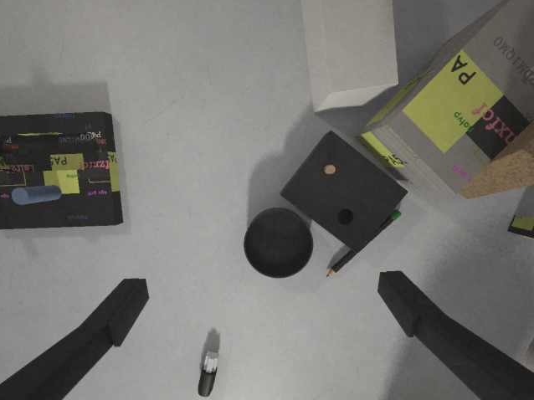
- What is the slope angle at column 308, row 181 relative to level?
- 0°
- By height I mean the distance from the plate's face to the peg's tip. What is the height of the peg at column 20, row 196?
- 3.1cm
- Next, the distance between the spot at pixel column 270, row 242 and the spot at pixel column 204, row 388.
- 15.4cm
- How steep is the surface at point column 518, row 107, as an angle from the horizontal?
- 0°
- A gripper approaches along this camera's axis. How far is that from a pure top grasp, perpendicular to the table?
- 7°
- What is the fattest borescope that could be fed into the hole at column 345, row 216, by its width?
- 1.4cm
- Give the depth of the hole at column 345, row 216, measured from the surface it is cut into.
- 1.8cm
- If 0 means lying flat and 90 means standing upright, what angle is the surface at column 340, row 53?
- 0°
